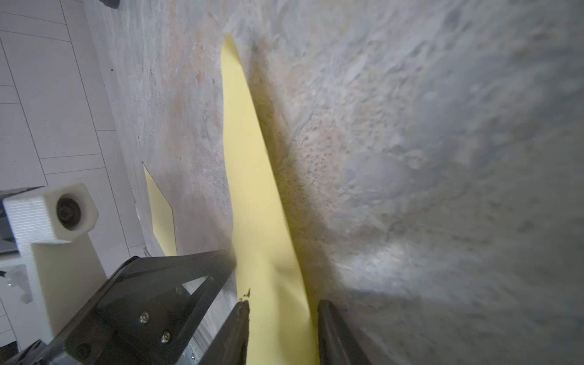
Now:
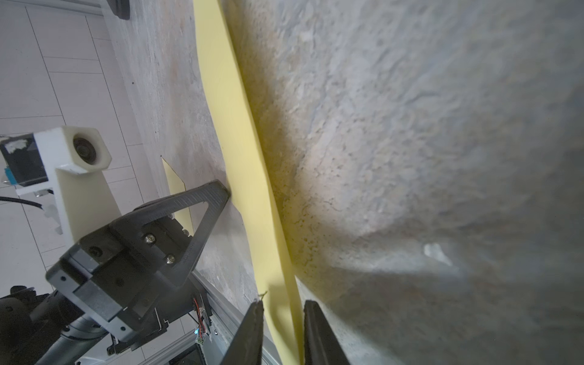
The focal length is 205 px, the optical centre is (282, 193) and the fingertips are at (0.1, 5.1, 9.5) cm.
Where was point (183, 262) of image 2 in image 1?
[180, 337]
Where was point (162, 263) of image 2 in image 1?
[157, 342]
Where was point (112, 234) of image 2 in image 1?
[101, 317]
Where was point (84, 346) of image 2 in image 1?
out of view
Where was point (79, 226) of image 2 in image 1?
[56, 305]
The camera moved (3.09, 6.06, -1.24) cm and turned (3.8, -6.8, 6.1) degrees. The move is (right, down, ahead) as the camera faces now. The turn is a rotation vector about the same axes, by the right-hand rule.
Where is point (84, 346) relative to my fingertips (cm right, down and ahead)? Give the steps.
Same point in image 1: out of view, so can't triangulate
Depth ≈ 17.1 cm
Right of the camera ≈ -16.7 cm
Down from the camera ≈ 11.9 cm
From the fingertips = (right, down, depth) - fingertips = (-16.7, 11.9, 17.1) - (0.1, 5.1, 9.5) = (-16.8, 6.8, 7.6) cm
Would closing now pinch that exact spot? no
